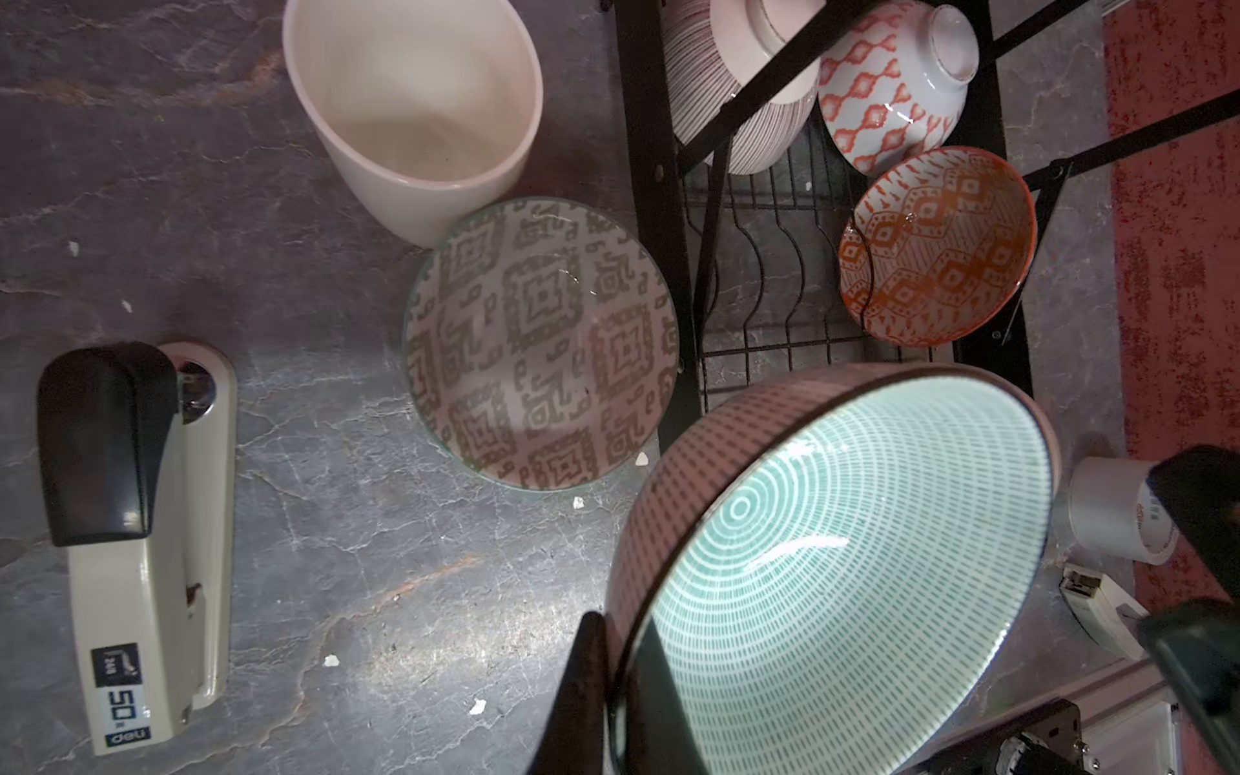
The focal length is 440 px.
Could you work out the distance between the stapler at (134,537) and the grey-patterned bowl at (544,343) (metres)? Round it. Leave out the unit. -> 0.17
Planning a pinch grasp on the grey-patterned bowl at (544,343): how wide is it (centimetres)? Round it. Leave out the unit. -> 12
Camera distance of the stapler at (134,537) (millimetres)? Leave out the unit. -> 157
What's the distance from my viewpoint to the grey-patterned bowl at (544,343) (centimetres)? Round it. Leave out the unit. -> 24
